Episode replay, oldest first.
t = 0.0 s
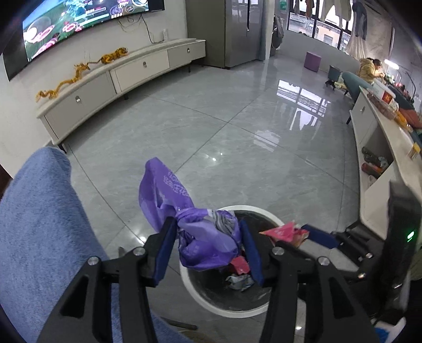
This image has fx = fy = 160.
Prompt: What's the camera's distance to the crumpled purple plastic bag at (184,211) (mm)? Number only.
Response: 98

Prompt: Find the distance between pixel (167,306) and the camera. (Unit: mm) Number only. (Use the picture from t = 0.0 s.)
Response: 418

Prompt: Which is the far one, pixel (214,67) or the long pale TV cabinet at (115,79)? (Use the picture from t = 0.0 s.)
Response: pixel (214,67)

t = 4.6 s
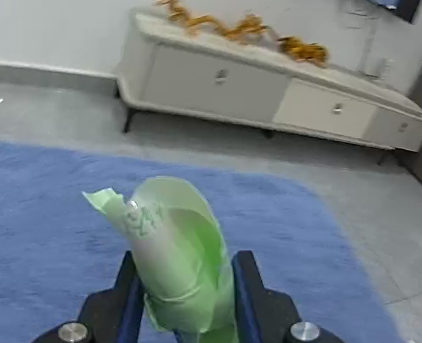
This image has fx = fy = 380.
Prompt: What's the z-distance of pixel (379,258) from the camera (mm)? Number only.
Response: 1333

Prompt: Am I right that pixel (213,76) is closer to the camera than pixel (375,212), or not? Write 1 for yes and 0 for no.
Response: 1

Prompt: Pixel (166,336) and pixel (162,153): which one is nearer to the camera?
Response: pixel (166,336)

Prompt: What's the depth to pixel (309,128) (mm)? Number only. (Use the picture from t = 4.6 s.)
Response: 1728

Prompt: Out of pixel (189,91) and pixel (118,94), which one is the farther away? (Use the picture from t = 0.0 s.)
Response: pixel (189,91)

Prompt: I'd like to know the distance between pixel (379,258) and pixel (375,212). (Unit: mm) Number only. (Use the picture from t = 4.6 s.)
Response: 330

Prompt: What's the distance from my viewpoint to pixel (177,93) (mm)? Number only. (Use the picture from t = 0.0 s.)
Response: 1230

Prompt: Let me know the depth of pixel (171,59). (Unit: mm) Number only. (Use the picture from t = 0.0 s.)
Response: 1252

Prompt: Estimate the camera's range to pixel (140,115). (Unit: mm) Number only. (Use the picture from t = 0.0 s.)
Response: 1057

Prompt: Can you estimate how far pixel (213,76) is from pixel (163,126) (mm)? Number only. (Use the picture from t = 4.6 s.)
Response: 317

